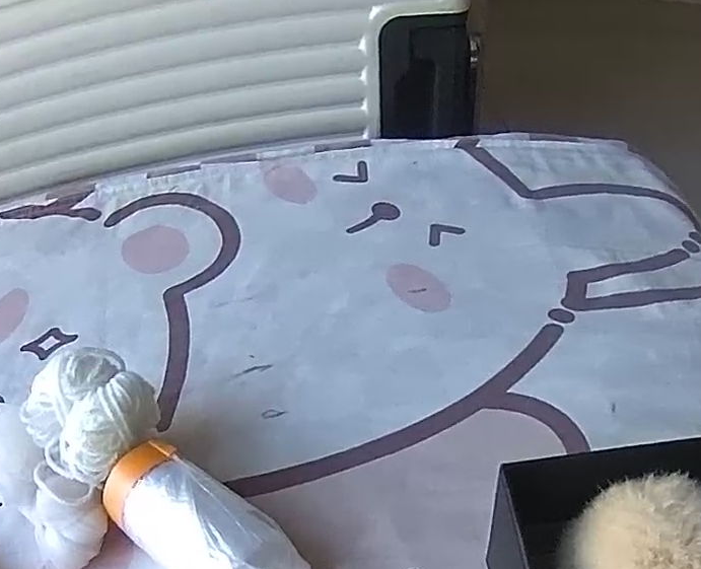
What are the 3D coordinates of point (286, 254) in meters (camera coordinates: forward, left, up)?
(0.474, 0.040, 0.020)

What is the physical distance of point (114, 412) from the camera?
1.029 feet

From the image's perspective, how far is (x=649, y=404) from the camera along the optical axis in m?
0.361

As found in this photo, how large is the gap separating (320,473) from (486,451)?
79 millimetres

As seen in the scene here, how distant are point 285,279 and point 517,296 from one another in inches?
5.37

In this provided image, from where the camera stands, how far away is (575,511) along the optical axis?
26.6 cm

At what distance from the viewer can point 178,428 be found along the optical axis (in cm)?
37.2

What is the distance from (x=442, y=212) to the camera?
19.52 inches

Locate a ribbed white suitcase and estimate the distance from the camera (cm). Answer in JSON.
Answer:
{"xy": [136, 42], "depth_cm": 49.1}

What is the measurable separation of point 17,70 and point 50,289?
0.161 meters

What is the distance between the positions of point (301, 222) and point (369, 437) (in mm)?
184

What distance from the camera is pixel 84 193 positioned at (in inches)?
21.01

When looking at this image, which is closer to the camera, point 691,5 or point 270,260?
point 270,260

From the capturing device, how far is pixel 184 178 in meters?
0.534

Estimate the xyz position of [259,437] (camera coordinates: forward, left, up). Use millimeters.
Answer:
(363, 45, -73)

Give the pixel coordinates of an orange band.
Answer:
(134, 477)

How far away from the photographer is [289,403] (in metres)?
0.378

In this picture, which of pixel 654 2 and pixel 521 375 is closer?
pixel 521 375

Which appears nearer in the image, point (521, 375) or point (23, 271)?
point (521, 375)
